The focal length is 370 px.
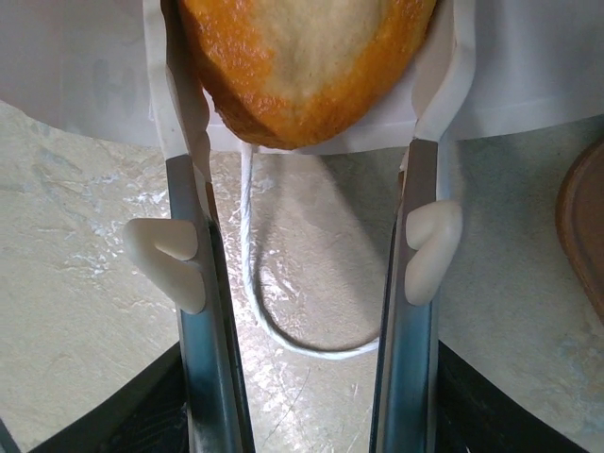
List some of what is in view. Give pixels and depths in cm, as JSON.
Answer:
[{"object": "orange-brown roll", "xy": [302, 47], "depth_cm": 9.8}]

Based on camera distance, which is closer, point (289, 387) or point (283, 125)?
point (283, 125)

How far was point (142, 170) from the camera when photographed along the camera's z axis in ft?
0.55

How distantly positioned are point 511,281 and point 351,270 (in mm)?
65

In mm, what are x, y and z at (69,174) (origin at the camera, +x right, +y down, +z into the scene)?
(-110, -24, 173)

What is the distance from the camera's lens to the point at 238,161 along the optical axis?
6.36 inches

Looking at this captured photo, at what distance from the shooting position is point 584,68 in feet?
0.46

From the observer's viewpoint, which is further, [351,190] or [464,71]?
[351,190]

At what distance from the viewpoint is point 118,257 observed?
0.17 m

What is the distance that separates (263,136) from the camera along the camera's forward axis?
0.369 feet

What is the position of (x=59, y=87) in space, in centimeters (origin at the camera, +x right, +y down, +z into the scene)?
(-11.2, -6.3, 17.0)

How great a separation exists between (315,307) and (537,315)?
0.09m

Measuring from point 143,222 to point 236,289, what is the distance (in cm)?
9.7

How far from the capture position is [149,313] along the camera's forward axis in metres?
0.17

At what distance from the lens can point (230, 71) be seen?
0.333 feet

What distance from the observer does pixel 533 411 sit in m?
0.15

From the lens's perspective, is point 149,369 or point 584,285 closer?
point 149,369

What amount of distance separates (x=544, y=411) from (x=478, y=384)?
0.12 meters
